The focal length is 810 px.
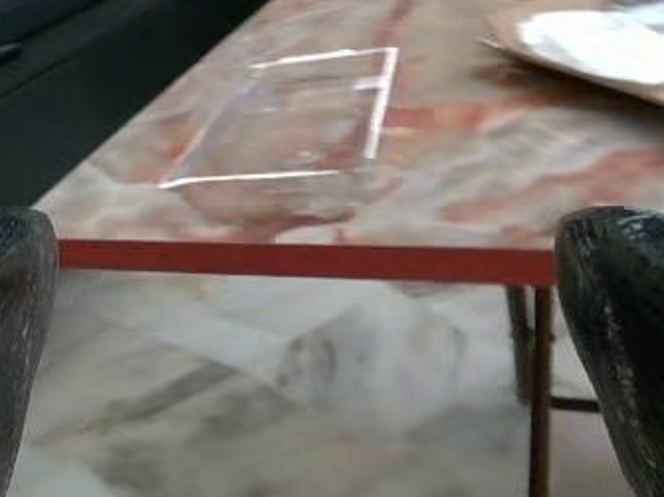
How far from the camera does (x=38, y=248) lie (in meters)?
0.090

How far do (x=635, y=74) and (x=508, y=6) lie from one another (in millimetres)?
244

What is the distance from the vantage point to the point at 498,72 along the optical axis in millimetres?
500

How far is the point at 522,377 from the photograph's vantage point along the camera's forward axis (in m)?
1.121

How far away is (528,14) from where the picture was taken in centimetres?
56.6

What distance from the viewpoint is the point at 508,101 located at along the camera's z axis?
456 millimetres

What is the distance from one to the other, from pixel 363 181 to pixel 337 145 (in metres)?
0.049

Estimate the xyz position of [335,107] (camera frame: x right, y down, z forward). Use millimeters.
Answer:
(2, -85, 485)

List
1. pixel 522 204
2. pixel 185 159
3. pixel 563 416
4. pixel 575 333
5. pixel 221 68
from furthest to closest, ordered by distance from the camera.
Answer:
pixel 563 416 > pixel 221 68 > pixel 185 159 > pixel 522 204 > pixel 575 333

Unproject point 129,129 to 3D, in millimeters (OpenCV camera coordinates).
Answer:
(-134, -79, 520)

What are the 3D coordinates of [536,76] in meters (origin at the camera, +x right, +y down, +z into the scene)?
(0.119, -0.102, 0.482)

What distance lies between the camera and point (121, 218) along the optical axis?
403 mm

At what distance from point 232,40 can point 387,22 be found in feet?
0.438

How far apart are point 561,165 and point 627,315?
0.306 meters

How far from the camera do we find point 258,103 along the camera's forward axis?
0.515m

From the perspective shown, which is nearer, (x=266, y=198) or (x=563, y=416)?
(x=266, y=198)

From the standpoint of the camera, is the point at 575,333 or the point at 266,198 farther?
the point at 266,198

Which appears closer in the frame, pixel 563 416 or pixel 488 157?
pixel 488 157

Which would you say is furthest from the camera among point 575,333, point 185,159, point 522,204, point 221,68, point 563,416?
point 563,416

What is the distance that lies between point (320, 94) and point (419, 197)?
16.1 centimetres

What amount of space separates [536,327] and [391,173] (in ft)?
1.542

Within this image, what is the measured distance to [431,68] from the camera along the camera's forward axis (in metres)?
0.528

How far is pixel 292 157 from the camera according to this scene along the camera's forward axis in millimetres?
434
